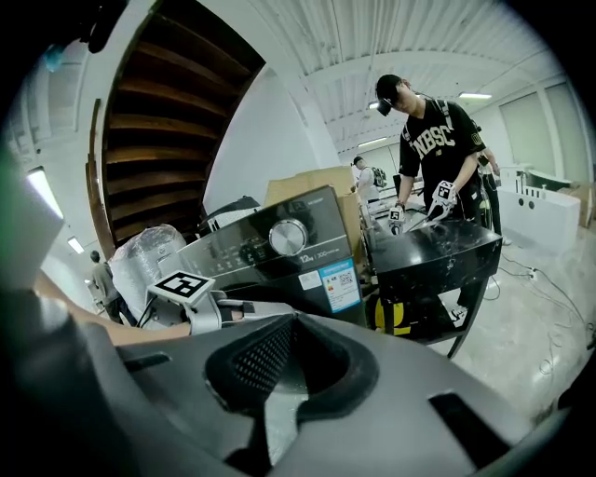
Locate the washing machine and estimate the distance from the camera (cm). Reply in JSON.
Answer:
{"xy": [262, 265], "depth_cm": 26.9}

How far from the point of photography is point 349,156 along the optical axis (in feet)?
16.188

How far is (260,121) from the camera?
116.0cm

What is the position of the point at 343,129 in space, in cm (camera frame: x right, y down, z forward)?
(131.4, -329.5, 334.4)

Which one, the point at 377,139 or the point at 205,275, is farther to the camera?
the point at 377,139

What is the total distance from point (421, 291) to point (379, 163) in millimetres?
6340

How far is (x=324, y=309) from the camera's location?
0.282m

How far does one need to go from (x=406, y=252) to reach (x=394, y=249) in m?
0.062

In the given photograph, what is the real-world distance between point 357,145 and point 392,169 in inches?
70.61

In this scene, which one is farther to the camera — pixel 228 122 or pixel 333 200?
pixel 228 122

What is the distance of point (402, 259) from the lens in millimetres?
407

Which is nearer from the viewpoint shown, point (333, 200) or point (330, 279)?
point (333, 200)

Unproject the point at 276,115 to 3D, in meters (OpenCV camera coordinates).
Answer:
(-0.220, -1.277, 1.121)

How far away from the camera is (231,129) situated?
1.236m

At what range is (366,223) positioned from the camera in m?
0.833

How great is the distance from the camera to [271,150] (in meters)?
1.273

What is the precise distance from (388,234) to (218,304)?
2.461ft

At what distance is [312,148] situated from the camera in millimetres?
1195
